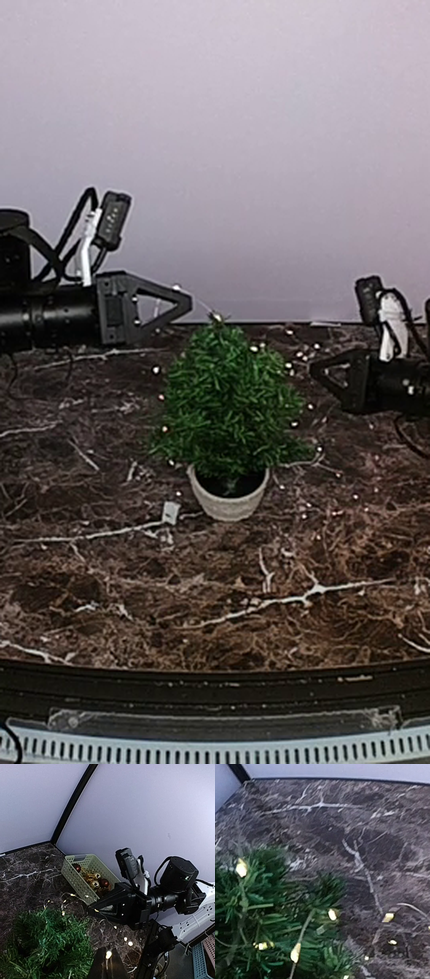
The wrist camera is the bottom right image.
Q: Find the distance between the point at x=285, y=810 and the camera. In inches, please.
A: 24.2 in from the camera.
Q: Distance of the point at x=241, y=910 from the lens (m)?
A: About 0.135 m from the camera.
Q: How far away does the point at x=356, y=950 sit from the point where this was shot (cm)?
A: 35.1 cm, roughly.
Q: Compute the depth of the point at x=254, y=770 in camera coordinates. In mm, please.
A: The camera is 814 mm from the point at x=254, y=770.
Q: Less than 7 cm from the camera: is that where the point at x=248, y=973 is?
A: No.
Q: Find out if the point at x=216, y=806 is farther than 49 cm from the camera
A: Yes.
